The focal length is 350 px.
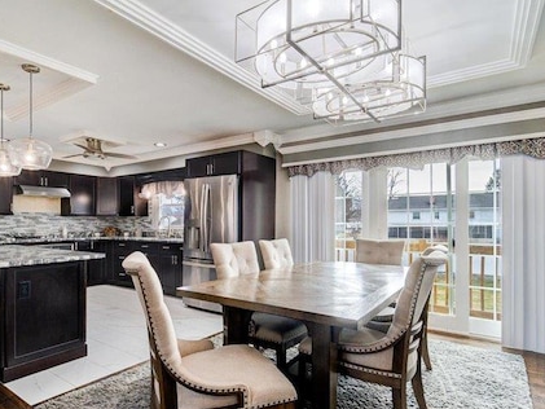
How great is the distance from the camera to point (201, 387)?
139cm

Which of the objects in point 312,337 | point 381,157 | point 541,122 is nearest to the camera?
point 312,337

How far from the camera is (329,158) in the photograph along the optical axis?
4582mm

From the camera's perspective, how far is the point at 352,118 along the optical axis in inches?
102

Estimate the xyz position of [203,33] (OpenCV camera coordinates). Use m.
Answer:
(-0.47, -1.12, 2.36)

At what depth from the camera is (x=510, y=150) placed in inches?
145

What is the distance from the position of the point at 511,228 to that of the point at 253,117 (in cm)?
288

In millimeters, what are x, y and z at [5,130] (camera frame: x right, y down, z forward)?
(-3722, -1034, 4593)

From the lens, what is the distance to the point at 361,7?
1447mm

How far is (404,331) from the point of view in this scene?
180 cm

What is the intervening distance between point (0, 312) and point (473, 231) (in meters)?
4.41

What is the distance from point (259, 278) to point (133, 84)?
2140mm

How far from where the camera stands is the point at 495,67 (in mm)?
3105

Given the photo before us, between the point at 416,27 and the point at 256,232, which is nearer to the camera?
the point at 416,27

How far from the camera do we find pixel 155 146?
5.80 m

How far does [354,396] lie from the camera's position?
2397 millimetres

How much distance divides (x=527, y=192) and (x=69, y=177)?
6754 millimetres

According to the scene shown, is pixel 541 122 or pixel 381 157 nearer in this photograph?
pixel 541 122

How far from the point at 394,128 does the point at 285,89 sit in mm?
1486

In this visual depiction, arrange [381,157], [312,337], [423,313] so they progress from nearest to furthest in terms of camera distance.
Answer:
[312,337] < [423,313] < [381,157]

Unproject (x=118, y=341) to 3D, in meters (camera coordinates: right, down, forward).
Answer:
(-1.53, 1.35, 3.27)

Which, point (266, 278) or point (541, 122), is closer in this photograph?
point (266, 278)

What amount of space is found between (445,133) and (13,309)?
4342mm
